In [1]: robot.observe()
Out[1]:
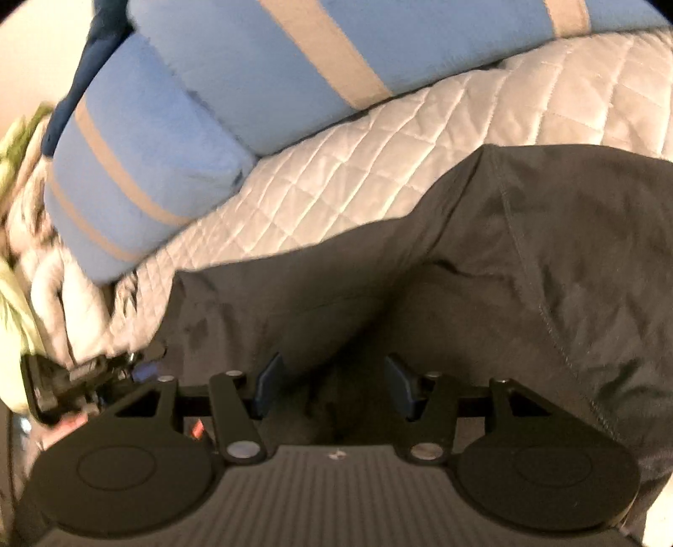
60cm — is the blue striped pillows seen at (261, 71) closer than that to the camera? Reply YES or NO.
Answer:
YES
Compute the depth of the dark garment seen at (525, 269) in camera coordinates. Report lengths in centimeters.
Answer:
14.5
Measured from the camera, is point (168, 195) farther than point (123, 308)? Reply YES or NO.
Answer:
NO
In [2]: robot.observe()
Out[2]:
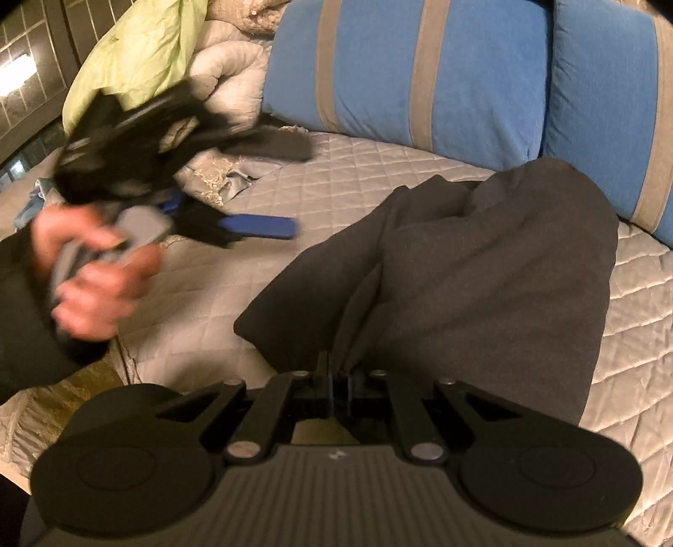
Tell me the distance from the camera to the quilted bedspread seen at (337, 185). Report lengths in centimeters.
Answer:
47.2
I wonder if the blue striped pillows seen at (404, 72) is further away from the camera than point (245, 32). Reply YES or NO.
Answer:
NO
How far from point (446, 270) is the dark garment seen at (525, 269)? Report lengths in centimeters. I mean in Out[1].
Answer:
4.7
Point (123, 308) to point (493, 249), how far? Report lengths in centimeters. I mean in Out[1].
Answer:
73.7
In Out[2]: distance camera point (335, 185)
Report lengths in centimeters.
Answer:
47.5
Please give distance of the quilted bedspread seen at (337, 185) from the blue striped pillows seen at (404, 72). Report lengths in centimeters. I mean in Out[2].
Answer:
22.7
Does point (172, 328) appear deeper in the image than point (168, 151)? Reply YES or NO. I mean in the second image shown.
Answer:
YES
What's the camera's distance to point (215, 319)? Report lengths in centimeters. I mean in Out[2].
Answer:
31.5
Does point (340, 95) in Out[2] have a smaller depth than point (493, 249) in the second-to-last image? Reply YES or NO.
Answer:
NO
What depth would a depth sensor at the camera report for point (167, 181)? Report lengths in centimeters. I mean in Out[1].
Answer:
39.7
